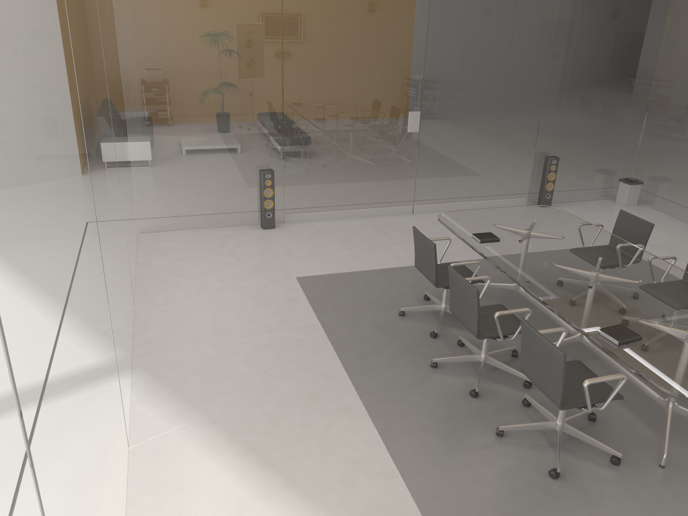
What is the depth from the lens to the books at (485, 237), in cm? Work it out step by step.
Edge pixels: (473, 239), (498, 237)
True span across the line of sight ~ 21.0 cm
Span in the image = sqrt((498 - 473)**2 + (239 - 237)**2) = 25 px
Focal length ~ 600 px
Depth = focal length * true span / span in the image = 600 * 21.0 / 25 = 504.0 cm
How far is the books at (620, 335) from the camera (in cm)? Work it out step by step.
Edge pixels: (599, 329), (641, 339)
True span across the line of sight ~ 26.1 cm
Span in the image = sqrt((641 - 599)**2 + (339 - 329)**2) = 43 px
Depth = focal length * true span / span in the image = 600 * 26.1 / 43 = 364.2 cm
